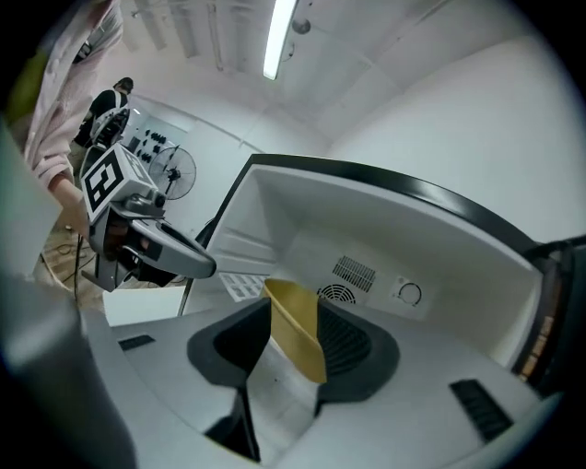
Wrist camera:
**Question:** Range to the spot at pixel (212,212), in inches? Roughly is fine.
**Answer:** ~84 in

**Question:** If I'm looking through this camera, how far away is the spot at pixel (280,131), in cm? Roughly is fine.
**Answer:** ~216 cm

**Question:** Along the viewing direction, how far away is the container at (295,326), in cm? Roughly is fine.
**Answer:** ~14 cm

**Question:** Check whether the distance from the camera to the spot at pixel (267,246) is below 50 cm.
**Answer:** yes

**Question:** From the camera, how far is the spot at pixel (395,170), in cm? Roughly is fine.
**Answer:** ~70 cm

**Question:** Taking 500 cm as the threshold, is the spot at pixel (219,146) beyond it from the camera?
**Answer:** no

